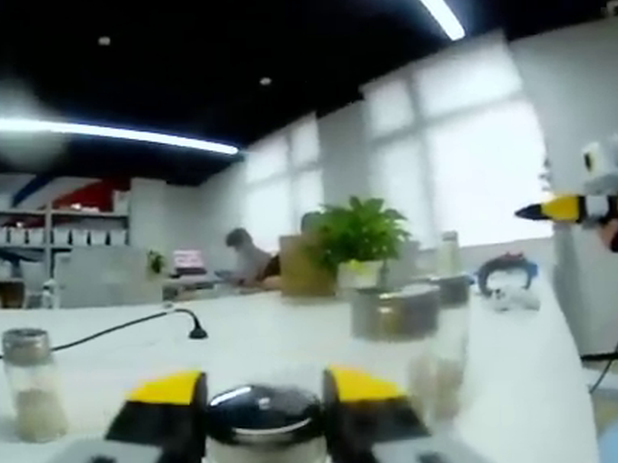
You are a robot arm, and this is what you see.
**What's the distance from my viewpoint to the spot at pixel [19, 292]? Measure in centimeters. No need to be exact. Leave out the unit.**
295

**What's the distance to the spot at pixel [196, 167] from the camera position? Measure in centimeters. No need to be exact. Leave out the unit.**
535

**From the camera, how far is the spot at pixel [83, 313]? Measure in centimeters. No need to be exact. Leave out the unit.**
71

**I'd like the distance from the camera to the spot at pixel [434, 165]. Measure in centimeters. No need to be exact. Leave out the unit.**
250

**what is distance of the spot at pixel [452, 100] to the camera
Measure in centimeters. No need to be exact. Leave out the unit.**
231

